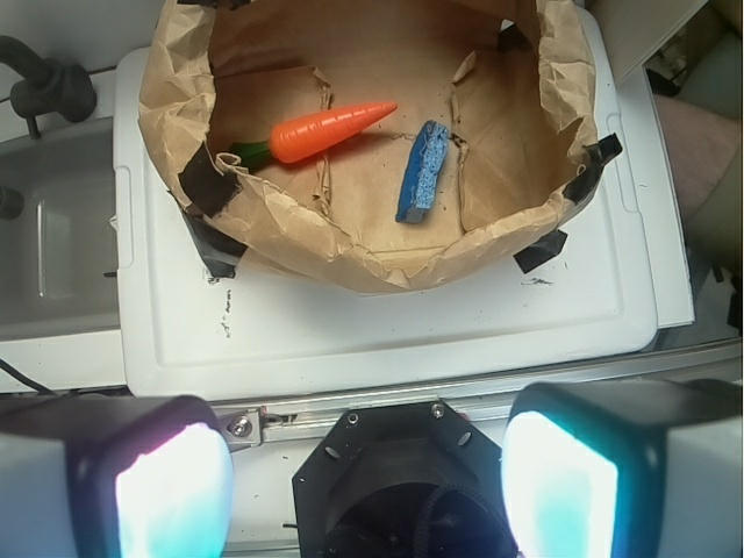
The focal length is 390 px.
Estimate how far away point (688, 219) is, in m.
0.356
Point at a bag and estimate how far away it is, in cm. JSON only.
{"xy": [349, 250], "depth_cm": 17.0}
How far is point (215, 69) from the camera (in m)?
0.299
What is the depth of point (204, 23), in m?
0.199
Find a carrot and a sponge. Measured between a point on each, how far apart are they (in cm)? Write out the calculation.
Carrot: at (330, 129), depth ≈ 27.8 cm
Sponge: at (422, 171), depth ≈ 27.9 cm
Offset in the image plane ≈ 7.4 cm
Depth offset = 27.9 − 27.8 = 0.1 cm
Distance = √(offset in the image plane² + depth offset²) = √(7.4² + 0.1²) = 7.4 cm
